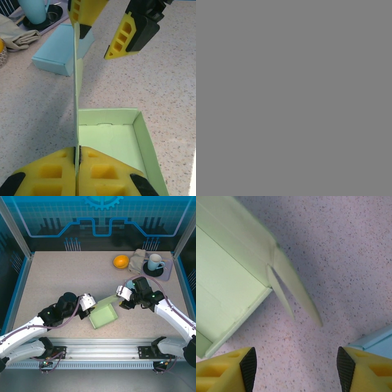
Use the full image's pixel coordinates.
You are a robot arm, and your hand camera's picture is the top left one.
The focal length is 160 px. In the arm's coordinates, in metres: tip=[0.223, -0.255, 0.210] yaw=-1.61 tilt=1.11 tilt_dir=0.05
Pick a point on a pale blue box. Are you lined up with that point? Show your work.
Pale blue box: pixel (61, 51)
Where the gripper would land, going straight down: (100, 191)
Offset right in the picture ≈ -0.071 m
Offset up in the picture ≈ 0.303 m
Picture right, in the arm's axes = (cos(yaw), sin(yaw)) = (cos(-1.61), sin(-1.61)) = (-0.039, -0.999)
Picture up, in the arm's axes = (-sin(yaw), cos(yaw)) = (0.999, -0.039)
Move = offset right × picture right + offset up × picture up = -0.071 × (-0.039, -0.999) + 0.303 × (0.999, -0.039) = (0.305, 0.059) m
Target = tip + move = (0.223, -0.255) + (0.305, 0.059) = (0.528, -0.196) m
Distance to move = √(0.305² + 0.059²) = 0.311 m
Lined up (within 0.02 m)? 0.311 ≥ 0.02, so no
